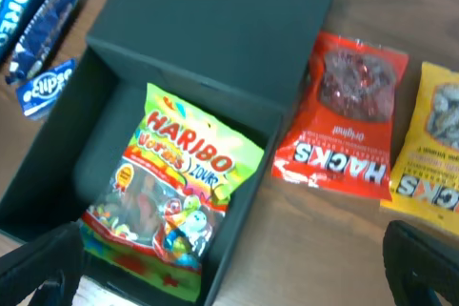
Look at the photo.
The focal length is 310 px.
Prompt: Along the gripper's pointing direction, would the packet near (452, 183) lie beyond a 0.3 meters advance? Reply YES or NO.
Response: NO

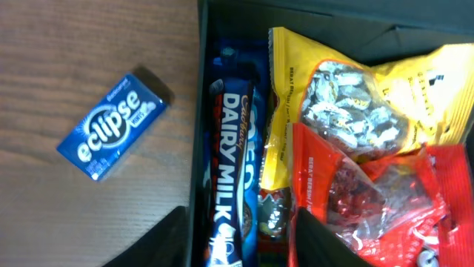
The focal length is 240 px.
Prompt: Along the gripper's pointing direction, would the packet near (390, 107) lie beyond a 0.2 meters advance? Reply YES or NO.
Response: NO

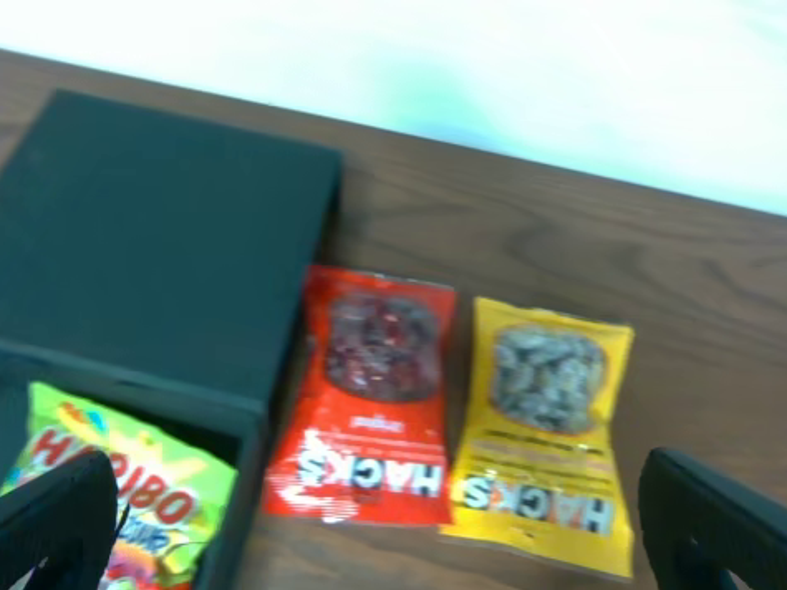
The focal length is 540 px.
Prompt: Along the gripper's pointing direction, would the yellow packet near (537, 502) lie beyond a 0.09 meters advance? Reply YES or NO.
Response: YES

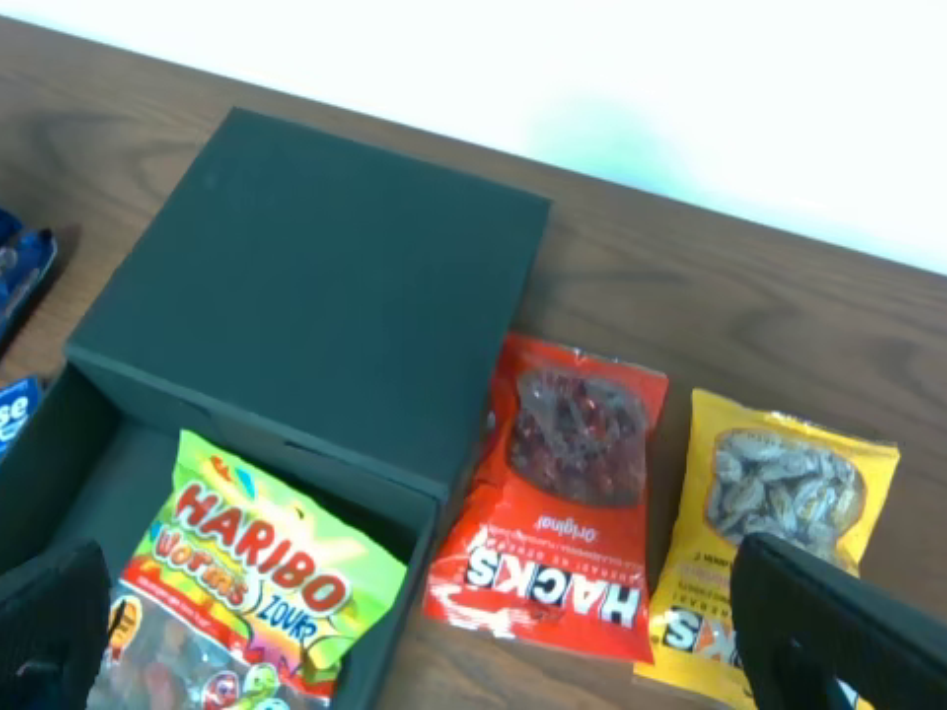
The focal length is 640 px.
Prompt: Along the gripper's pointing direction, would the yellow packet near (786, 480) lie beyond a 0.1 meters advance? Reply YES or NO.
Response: YES

